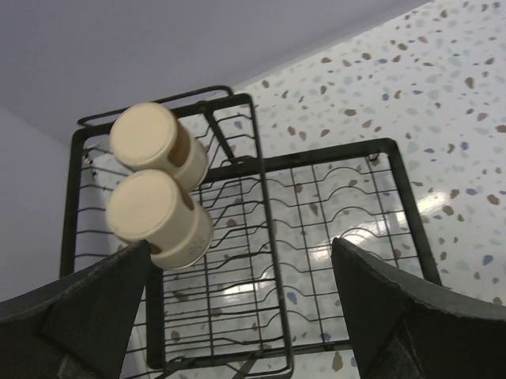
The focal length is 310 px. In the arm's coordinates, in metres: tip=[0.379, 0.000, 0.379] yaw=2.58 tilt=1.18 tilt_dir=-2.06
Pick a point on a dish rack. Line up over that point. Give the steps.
Dish rack: at (258, 299)
Spot straight below the gripper: (272, 267)
Gap right in the image: about -0.052 m
Gap up in the image: about -0.026 m
Image right, in the arm's axes = (cos(yaw), sin(yaw)) = (cos(2.58), sin(2.58)) = (-0.846, 0.533)
Image up, in the arm's axes = (-sin(yaw), cos(yaw)) = (-0.533, -0.846)
Move = gap right * image right + gap up * image up = -0.052 * (-0.846, 0.533) + (-0.026) * (-0.533, -0.846) = (0.058, -0.006) m
Target = tip + move = (0.379, 0.000) + (0.058, -0.006) = (0.437, -0.006) m
Length of the move = sqrt(0.058^2 + (-0.006)^2) = 0.058 m
Lined up before moving (within 0.02 m)? 0.058 >= 0.02, so no
